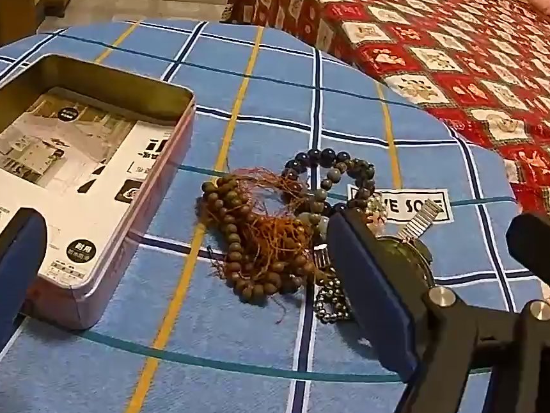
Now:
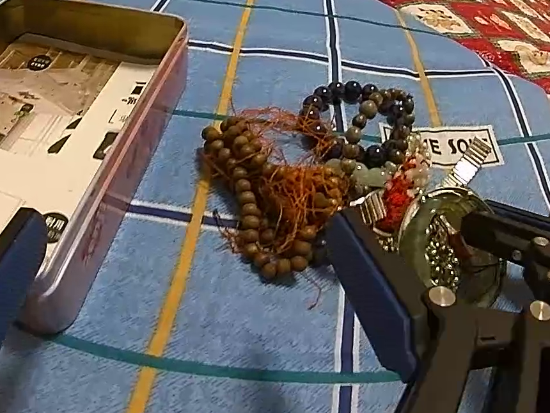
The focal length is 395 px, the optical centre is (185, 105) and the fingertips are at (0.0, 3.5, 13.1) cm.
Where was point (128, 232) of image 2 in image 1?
[141, 258]
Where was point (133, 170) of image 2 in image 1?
[148, 212]
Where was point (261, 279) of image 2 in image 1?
[240, 299]
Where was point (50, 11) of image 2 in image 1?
[79, 72]
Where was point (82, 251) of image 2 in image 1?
[110, 271]
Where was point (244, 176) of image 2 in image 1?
[233, 221]
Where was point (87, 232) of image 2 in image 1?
[115, 257]
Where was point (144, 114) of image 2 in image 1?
[159, 169]
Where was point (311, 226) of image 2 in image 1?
[280, 262]
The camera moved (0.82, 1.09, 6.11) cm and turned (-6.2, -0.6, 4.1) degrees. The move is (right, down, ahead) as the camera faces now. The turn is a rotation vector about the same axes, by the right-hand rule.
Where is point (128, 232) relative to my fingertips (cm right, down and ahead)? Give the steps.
Match in image 1: (141, 258)
Lens distortion: small
Corrected for the turn = (141, 258) rotated by (6.2, 0.6, -4.1) degrees = (156, 213)
Shift in x = 156 - 128 = 28 px
Pixels from centre = 156 - 185 = -29 px
Depth = (focal length * move right - pixels from centre * move ahead) / shift = (395 * 0.82 - (-29) * 6.11) / 28 = (323.9 - (-177.19)) / 28 = 501.09 / 28 = 17.9 cm
Right of the camera ≈ -2.7 cm
Down from the camera ≈ 6.0 cm
From the fingertips = (right, down, depth) - fingertips = (-2.7, 6.0, 17.9) - (0.0, 3.5, 13.1) = (-2.7, 2.5, 4.8) cm
Between the fingers? no
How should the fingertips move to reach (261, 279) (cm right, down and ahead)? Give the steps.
Match in image 1: (240, 299)
Lens distortion: too large to triangulate
Estimated depth ≈ 16.6 cm
Right of the camera ≈ 3.5 cm
Down from the camera ≈ 8.0 cm
From the fingertips = (right, down, depth) - fingertips = (3.5, 8.0, 16.6) - (0.0, 3.5, 13.1) = (3.5, 4.5, 3.5) cm
Between the fingers? no
